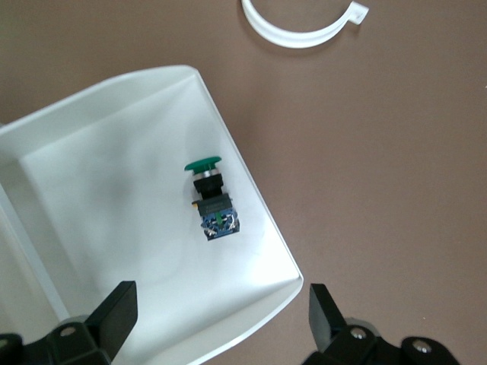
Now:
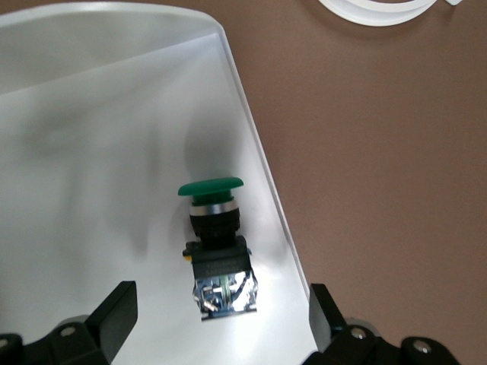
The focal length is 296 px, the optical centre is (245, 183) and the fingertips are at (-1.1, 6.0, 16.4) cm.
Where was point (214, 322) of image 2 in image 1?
[215, 240]
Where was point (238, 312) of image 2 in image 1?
[228, 233]
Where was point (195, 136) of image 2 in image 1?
[191, 137]
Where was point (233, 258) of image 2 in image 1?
[221, 201]
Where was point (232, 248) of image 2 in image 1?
[219, 196]
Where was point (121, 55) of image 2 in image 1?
[137, 99]
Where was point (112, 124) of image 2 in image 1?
[140, 139]
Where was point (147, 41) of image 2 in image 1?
[152, 88]
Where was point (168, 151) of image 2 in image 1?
[175, 149]
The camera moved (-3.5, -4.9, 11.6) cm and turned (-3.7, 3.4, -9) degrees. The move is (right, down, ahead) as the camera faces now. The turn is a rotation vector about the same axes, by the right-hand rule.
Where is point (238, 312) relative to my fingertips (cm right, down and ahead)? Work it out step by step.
Same point in image 1: (228, 233)
Lens distortion: small
Corrected for the turn = (228, 233) rotated by (3.7, -3.4, 9) degrees = (204, 209)
Parallax in y = 209 - 312 = -103 px
Pixels from centre = 209 - 183 = 26 px
Depth = (focal length * move down - pixels from centre * move ahead) / parallax = (296 * (-4.9) - 26 * 11.6) / (-103) = (-1450.4 - 301.6) / (-103) = -1752 / (-103) = 17.0 cm
Right of the camera = (x - centre x) * depth / focal length = (238 - 245) * 17.0 / 296 = -0.4 cm
Down from the camera = (y - centre y) * depth / focal length = (312 - 183) * 17.0 / 296 = 7.4 cm
From the fingertips = (right, down, depth) - fingertips = (-0.4, 7.4, 17.0) - (-1.1, 6.0, 16.4) = (0.7, 1.4, 0.6) cm
If I closed now, would that point be between the fingertips? maybe
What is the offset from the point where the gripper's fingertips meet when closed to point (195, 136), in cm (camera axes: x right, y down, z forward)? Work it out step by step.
Same point in image 1: (191, 137)
Lens distortion: small
Corrected for the turn = (191, 137) rotated by (3.7, -3.4, 9) degrees = (181, 107)
Parallax in y = 107 - 136 = -29 px
Pixels from centre = 107 - 183 = -76 px
Depth = (focal length * move down - pixels from centre * move ahead) / parallax = (296 * (-4.9) - (-76) * 11.6) / (-29) = (-1450.4 - (-881.6)) / (-29) = -568.8 / (-29) = 19.6 cm
Right of the camera = (x - centre x) * depth / focal length = (195 - 245) * 19.6 / 296 = -3.3 cm
Down from the camera = (y - centre y) * depth / focal length = (136 - 183) * 19.6 / 296 = -3.1 cm
From the fingertips = (right, down, depth) - fingertips = (-3.3, -3.1, 19.6) - (-1.1, 6.0, 16.4) = (-2.2, -9.1, 3.2) cm
If I closed now, would that point be between the fingertips? no
